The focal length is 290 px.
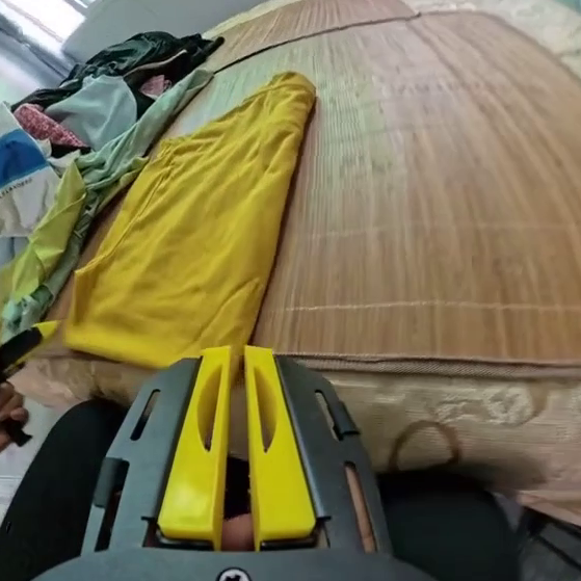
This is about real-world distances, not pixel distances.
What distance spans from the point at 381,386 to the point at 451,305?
8.0 centimetres

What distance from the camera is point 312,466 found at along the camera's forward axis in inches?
2.61

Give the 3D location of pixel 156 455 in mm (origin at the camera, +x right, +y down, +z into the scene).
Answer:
(-35, 42, 61)

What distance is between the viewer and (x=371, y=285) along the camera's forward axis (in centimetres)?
23.5

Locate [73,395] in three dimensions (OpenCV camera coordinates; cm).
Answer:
(-37.4, 16.4, 38.4)

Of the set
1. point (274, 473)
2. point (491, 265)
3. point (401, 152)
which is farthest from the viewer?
point (401, 152)

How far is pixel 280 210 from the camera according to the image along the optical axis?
11.68 inches

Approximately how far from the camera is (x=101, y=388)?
0.325 metres

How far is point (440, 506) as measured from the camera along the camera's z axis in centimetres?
15.5

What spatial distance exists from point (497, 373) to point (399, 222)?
147mm

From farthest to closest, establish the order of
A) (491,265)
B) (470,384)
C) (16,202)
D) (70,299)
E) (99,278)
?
(16,202)
(70,299)
(99,278)
(491,265)
(470,384)

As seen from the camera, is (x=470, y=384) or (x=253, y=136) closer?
(x=470, y=384)

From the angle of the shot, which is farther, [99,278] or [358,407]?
[99,278]

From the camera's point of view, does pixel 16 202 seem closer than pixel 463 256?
No

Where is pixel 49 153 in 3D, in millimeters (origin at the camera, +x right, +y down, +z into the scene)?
(-597, -411, 569)

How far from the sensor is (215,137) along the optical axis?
1.481ft

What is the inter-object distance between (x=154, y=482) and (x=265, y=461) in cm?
3.0

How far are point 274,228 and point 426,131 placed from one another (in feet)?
0.715

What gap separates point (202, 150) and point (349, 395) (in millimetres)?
437

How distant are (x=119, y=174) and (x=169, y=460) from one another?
2.214 ft

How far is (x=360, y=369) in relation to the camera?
204 millimetres

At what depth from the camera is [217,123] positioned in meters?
0.464

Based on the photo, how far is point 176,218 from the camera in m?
0.365
